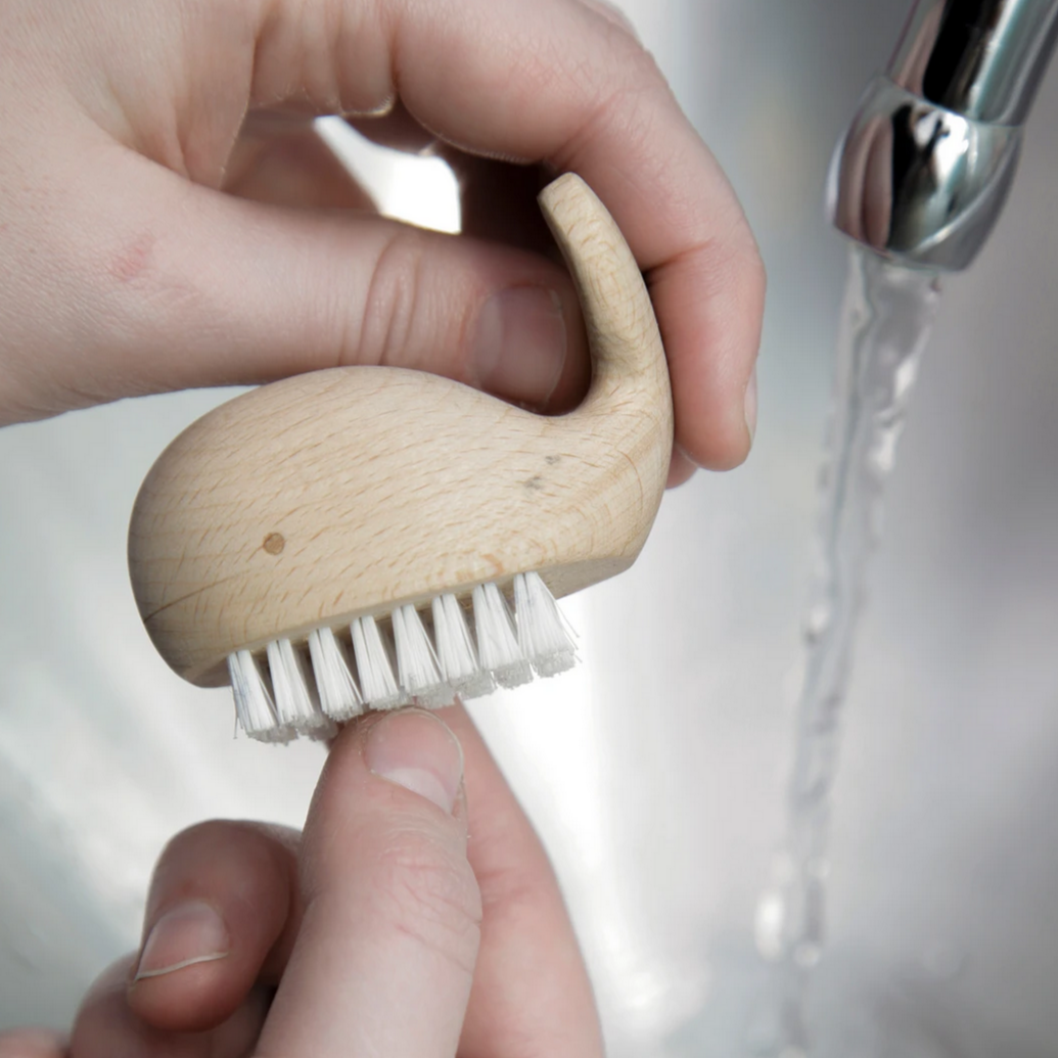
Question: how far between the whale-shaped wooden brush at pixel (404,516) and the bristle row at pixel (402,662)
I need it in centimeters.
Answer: 1.9 centimeters.

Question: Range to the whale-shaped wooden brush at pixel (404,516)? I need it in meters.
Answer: 0.204 meters.

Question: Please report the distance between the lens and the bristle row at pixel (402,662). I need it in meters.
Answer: 0.209 meters.

